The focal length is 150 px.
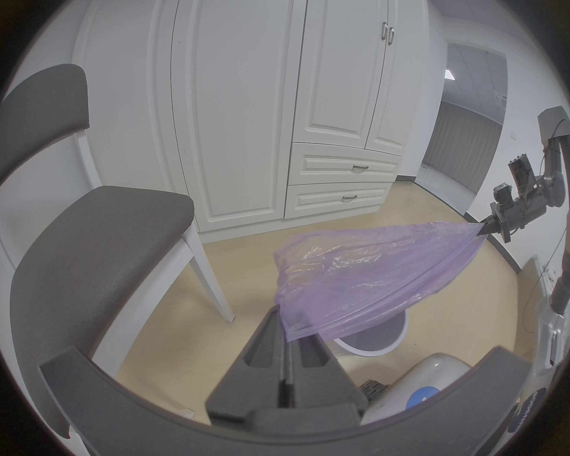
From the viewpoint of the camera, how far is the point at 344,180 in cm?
75.1

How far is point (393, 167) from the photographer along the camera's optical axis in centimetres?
81.9

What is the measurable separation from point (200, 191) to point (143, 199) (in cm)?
36.5

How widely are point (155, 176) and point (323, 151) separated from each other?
650 millimetres

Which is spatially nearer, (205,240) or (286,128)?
(286,128)

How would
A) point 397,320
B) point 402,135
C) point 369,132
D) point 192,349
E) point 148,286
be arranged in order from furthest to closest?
1. point 402,135
2. point 369,132
3. point 192,349
4. point 397,320
5. point 148,286

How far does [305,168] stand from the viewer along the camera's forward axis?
2.070 feet

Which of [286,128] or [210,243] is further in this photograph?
[210,243]

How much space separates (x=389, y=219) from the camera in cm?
101.9

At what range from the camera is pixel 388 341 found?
0.237 metres

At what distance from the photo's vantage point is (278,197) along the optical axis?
0.682 m

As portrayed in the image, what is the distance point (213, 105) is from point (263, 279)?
63.4 centimetres

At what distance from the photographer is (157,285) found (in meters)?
0.158

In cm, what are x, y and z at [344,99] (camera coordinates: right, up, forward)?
(23.3, 51.1, 48.2)

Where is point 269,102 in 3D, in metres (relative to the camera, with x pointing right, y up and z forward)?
(-0.050, 0.413, 0.422)

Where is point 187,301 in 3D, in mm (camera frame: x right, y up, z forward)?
(-359, -271, 478)

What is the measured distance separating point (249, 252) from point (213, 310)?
11.65 inches

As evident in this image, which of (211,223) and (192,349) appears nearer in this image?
(192,349)

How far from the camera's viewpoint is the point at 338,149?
622 millimetres

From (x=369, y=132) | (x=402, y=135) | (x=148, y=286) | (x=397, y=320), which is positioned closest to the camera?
(x=148, y=286)

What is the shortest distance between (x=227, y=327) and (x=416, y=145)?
268.1 centimetres

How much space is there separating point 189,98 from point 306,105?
0.390 metres

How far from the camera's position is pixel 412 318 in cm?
46.4
